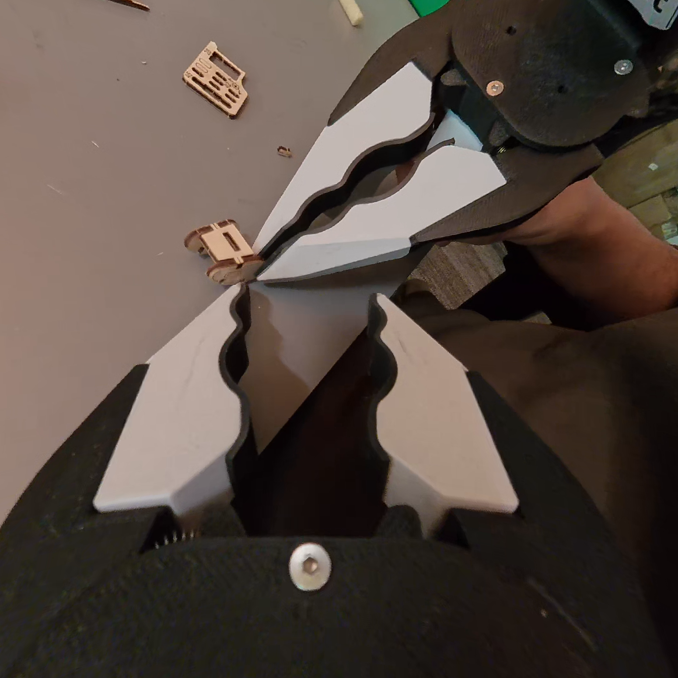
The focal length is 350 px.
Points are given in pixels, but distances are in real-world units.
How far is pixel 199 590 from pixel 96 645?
0.041 ft

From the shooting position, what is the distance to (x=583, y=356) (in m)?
0.221

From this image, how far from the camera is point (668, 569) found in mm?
127

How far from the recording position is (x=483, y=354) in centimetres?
22.3

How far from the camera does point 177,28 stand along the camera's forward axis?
16.8cm

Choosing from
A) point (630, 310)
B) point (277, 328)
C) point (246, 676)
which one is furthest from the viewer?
point (630, 310)

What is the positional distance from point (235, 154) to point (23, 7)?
9.3 centimetres

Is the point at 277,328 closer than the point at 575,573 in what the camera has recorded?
No

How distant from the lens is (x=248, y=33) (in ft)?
0.648

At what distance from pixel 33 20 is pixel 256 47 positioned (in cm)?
11.1

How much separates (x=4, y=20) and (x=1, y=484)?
16.6 cm

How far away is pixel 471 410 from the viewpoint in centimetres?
8.3

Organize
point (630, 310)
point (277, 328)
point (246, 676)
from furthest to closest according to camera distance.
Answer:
point (630, 310) > point (277, 328) > point (246, 676)

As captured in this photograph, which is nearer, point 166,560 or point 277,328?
point 166,560

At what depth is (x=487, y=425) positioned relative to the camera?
80 mm

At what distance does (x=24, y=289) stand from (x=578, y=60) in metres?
0.204

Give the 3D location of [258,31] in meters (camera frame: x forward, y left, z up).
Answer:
(0.204, 0.050, 0.187)

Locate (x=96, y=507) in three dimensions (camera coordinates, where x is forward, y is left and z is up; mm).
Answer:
(59, 42, -29)

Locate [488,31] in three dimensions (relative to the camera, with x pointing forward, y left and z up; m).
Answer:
(0.132, -0.055, 0.115)

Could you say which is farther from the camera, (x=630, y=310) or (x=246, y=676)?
(x=630, y=310)

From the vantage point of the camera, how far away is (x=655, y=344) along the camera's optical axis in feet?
0.660

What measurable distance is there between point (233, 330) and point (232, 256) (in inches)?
1.66

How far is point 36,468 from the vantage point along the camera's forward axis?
3.84 inches
